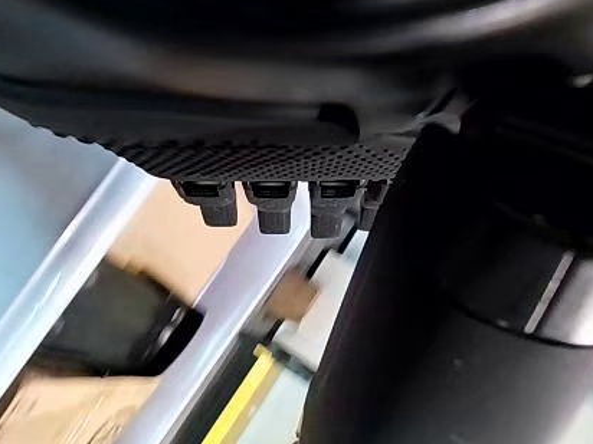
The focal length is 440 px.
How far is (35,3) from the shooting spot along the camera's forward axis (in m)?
0.051

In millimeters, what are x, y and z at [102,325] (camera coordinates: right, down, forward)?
(-206, 111, 459)

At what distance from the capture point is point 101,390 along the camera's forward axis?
47.4cm

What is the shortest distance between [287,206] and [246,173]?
0.057m

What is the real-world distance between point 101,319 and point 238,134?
0.450 meters

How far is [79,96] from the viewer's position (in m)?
0.063

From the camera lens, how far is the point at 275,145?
0.242 ft

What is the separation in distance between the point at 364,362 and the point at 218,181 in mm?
65

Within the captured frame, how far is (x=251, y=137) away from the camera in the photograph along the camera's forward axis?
0.067 metres

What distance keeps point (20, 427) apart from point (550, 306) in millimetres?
480

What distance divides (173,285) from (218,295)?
0.352ft

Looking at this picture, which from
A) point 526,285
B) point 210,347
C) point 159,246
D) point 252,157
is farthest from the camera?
point 210,347

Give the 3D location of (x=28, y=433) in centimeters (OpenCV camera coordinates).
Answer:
(-25.7, 20.2, 40.4)

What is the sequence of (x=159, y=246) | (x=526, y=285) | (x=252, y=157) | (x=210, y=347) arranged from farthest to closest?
(x=210, y=347) > (x=159, y=246) > (x=252, y=157) > (x=526, y=285)

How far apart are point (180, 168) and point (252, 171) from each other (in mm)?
16

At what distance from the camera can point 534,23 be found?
48mm

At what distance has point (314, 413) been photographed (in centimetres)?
7.1

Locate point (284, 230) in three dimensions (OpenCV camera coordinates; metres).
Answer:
(-0.005, 0.004, 0.177)

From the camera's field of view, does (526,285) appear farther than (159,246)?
No

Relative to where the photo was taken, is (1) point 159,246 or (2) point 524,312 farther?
(1) point 159,246

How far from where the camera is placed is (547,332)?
0.049 m

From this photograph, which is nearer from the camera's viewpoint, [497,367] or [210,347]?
[497,367]

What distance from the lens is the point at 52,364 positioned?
16.01 inches
